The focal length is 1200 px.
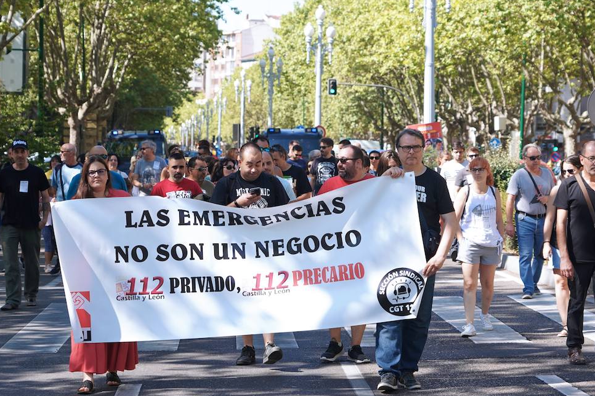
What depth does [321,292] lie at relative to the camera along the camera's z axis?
8.98 m

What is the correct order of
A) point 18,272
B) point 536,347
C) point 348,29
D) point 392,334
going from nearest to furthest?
point 392,334 → point 536,347 → point 18,272 → point 348,29

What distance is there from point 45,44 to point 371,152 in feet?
102

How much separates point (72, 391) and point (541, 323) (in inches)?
215

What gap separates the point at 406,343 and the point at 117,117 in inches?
2826

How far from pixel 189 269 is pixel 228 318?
0.47 metres

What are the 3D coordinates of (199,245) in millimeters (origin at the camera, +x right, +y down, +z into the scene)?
(-735, 357, 8997)

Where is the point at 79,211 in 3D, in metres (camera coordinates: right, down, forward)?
(-1.64, 0.10, 8.98)

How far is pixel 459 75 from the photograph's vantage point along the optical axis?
59.2 m

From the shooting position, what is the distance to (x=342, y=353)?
10.3 m

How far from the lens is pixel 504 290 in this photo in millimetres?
15310

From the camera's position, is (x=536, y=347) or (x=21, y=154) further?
(x=21, y=154)

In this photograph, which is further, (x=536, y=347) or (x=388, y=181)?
(x=536, y=347)

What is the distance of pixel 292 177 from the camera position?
16.0 meters

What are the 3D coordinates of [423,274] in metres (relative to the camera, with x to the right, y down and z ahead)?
(0.91, 0.55, 8.74)

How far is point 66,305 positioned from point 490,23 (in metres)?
25.0

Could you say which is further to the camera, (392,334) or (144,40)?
(144,40)

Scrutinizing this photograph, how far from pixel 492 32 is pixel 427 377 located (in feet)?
94.1

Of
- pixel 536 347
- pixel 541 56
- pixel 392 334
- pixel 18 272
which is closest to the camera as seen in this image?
pixel 392 334

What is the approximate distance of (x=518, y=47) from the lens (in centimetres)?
4048

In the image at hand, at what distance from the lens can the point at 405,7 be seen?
5051 cm

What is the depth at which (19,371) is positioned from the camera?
9.43 metres

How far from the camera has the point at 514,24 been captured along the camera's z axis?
118ft
